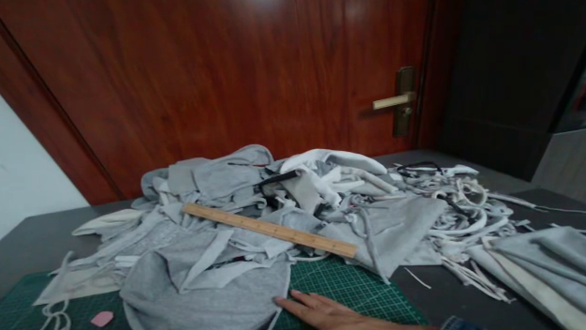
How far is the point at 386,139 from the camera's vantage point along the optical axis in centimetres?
92.1

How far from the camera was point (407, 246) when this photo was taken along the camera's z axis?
408 millimetres

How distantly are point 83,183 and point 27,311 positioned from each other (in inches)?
18.37

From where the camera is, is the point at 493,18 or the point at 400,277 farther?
the point at 493,18

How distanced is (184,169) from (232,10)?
464mm

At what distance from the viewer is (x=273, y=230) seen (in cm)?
44.9

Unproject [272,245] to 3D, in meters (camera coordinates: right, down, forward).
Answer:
(-0.032, 0.161, 0.420)

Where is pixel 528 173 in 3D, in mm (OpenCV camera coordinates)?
(523, 29, 671)

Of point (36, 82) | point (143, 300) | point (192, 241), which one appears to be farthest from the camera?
point (36, 82)

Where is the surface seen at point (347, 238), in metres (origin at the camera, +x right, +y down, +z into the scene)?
(0.081, 0.145, 0.422)

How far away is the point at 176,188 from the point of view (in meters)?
0.561

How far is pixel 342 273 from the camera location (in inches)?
15.68

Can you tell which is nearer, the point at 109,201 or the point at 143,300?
the point at 143,300

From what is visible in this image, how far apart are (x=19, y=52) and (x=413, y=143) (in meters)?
0.966

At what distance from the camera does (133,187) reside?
801 mm

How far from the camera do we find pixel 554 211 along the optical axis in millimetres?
511

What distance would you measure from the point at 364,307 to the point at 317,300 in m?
0.060

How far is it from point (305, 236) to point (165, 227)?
258 millimetres

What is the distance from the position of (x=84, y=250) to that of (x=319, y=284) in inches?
19.92

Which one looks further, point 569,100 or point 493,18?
point 493,18

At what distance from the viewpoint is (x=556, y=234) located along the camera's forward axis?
399mm

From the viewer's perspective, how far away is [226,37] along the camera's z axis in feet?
2.454

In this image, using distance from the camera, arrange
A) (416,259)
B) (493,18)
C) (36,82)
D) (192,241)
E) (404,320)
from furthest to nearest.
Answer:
(493,18) → (36,82) → (192,241) → (416,259) → (404,320)
